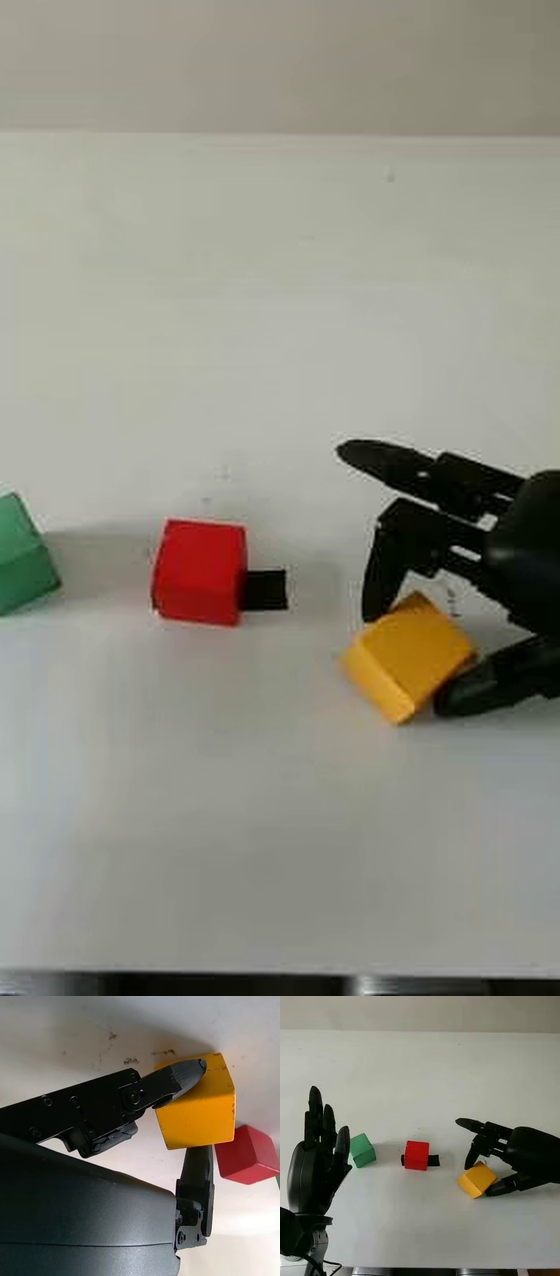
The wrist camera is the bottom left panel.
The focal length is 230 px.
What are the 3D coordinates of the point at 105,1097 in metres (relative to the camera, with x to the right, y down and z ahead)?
(-0.013, -0.015, 0.092)

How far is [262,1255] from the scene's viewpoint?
0.966m

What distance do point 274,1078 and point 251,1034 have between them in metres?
0.054

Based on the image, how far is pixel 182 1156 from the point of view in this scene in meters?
0.299

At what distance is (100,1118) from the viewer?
0.090 metres

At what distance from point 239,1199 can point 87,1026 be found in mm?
424

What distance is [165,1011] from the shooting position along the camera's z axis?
139mm

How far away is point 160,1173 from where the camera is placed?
13.50 inches

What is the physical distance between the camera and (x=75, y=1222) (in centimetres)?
6.0

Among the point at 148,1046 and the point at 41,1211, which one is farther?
the point at 148,1046

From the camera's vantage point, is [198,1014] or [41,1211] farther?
[198,1014]

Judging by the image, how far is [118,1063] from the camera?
17.3 centimetres

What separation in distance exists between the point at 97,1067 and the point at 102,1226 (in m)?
0.137

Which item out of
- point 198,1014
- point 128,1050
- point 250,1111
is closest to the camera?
point 198,1014

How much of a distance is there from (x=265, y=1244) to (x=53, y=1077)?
1.169 meters

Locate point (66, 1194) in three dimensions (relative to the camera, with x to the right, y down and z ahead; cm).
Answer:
(-1.8, 1.5, 5.9)

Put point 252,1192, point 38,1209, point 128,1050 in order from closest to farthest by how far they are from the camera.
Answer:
1. point 38,1209
2. point 128,1050
3. point 252,1192

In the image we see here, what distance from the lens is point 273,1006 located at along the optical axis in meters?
0.134

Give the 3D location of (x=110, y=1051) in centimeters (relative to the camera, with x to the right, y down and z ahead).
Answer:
(-2.1, -6.0, 16.4)

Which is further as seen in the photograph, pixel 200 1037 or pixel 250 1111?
pixel 250 1111

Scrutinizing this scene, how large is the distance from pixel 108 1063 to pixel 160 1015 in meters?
0.053

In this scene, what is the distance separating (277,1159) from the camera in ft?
0.782

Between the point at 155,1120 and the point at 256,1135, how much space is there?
0.361ft
